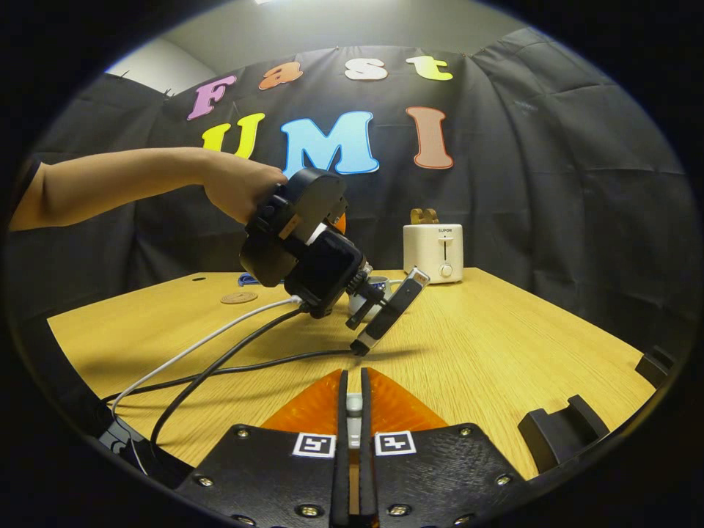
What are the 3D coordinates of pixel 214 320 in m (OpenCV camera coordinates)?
(-0.251, 0.114, 0.361)

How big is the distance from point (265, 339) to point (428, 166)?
0.771 meters

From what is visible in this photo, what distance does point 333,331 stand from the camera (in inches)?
13.00

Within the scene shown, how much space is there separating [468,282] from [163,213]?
3.715ft

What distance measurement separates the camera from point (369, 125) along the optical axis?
0.705 m

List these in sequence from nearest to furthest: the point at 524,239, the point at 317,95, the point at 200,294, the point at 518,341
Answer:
the point at 518,341
the point at 200,294
the point at 524,239
the point at 317,95

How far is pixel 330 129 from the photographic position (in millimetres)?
715

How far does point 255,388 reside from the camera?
0.608 ft

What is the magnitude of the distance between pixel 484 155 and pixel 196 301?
3.486 ft

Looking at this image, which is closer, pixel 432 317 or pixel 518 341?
pixel 518 341

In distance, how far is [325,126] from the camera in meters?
0.715

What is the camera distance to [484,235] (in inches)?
28.69

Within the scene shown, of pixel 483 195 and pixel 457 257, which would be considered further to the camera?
pixel 483 195

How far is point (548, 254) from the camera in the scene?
0.536 meters

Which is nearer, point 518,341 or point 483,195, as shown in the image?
point 518,341

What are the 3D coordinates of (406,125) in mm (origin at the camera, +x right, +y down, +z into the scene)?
(200, -576, 698)

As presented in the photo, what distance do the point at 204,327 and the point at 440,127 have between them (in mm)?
987

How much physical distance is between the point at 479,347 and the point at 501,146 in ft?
2.713

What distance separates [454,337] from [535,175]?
2.356 ft

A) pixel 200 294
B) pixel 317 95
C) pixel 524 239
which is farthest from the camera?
pixel 317 95

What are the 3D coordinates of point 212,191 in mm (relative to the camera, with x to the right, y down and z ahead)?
(-134, -81, 186)

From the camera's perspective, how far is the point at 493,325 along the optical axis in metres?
0.293

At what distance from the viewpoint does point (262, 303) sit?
1.531ft
